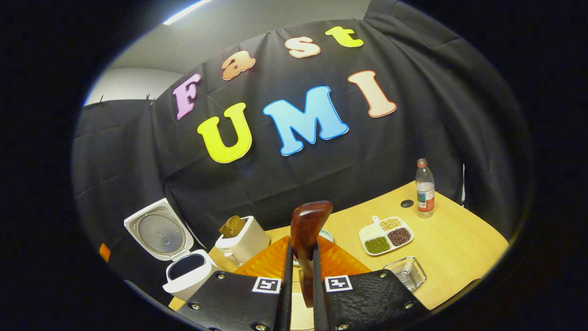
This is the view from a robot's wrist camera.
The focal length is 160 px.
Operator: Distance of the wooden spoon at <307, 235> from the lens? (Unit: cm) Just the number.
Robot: 9.9
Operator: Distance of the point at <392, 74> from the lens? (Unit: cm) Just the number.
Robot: 59.2
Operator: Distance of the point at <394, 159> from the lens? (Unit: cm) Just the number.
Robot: 68.4
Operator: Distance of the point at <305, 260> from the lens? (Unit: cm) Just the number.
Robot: 10.7
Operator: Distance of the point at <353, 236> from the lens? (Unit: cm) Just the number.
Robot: 46.3
